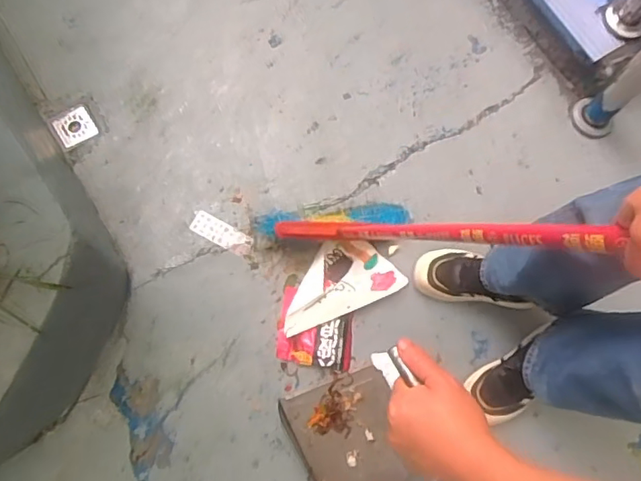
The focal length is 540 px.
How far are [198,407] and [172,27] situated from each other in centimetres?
90.2

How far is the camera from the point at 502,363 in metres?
1.029

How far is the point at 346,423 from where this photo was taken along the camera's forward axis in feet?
3.460

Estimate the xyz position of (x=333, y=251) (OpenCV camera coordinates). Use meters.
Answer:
(0.028, 0.024, 1.149)

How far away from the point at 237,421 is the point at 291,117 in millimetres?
682

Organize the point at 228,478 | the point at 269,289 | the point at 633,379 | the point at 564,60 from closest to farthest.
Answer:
the point at 633,379 → the point at 228,478 → the point at 269,289 → the point at 564,60

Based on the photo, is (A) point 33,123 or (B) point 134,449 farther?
(A) point 33,123

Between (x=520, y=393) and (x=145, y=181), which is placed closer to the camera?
(x=520, y=393)

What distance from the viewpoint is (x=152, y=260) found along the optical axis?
45.18 inches

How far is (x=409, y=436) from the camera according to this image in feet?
1.437

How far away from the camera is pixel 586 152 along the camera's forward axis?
1.241m

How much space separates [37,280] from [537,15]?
4.080 feet

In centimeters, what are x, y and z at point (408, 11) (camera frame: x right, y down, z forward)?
(22.3, -57.6, 135.1)

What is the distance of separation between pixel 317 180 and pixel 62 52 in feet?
2.274

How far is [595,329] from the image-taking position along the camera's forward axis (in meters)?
0.905

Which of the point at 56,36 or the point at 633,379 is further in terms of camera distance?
the point at 56,36

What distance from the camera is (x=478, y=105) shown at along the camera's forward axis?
1271 mm

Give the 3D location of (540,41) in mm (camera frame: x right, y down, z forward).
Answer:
(539, -488, 1313)

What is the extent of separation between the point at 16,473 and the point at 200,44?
1000mm

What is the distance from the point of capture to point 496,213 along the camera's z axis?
1.202m

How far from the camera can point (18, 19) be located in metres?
1.295

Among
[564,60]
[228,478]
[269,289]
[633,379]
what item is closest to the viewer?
[633,379]

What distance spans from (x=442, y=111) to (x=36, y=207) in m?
0.880
